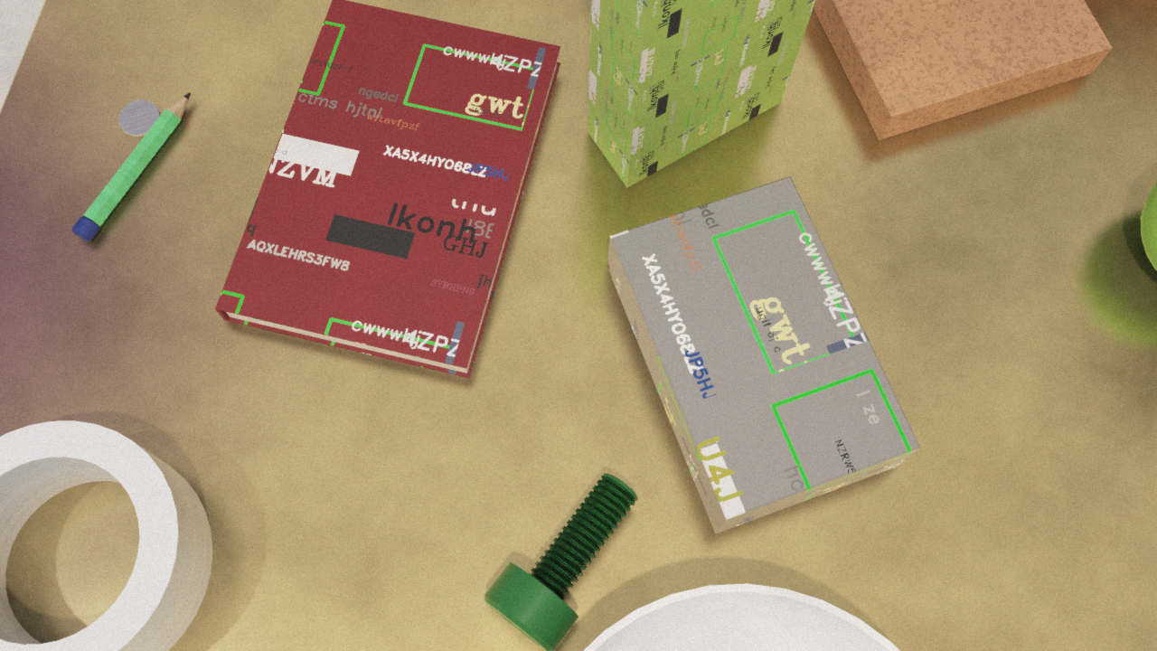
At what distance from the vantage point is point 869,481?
20.47 inches

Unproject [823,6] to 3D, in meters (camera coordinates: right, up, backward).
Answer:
(0.130, 0.168, -0.594)

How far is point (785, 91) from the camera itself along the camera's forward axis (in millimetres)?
590

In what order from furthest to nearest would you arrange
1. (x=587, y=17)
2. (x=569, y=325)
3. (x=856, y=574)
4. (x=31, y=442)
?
(x=587, y=17)
(x=569, y=325)
(x=856, y=574)
(x=31, y=442)

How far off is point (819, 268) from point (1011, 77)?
15.4 centimetres

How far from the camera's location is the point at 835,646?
0.457 meters

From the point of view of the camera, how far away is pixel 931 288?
55.3 cm

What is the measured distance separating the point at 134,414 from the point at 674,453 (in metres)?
0.254

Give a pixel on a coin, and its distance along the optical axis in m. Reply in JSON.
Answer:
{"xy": [138, 117], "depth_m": 0.579}

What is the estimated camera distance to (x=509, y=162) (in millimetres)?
556

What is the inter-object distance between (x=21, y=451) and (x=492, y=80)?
278 millimetres

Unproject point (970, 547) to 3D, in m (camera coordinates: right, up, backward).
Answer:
(0.178, -0.101, -0.510)

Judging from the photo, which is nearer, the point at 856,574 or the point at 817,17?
the point at 856,574

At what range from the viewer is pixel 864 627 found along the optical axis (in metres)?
0.439

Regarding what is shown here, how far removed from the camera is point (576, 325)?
0.545 m

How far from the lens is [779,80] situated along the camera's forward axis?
56.1 cm

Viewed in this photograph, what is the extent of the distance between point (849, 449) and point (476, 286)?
0.187m

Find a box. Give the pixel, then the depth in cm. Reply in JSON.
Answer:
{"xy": [757, 353], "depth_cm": 50.0}

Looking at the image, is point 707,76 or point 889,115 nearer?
point 707,76
